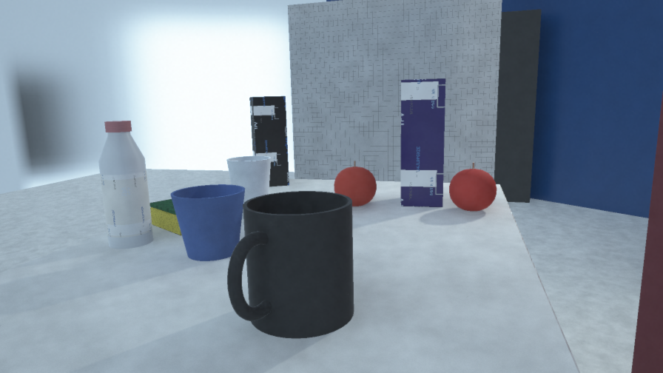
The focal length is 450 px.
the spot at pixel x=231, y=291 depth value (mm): 305
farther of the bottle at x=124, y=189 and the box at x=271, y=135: box
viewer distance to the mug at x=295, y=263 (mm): 327
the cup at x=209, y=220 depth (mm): 494
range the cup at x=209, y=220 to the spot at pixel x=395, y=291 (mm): 217
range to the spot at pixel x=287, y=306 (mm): 334
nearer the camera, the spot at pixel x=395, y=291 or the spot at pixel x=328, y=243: spot at pixel x=328, y=243
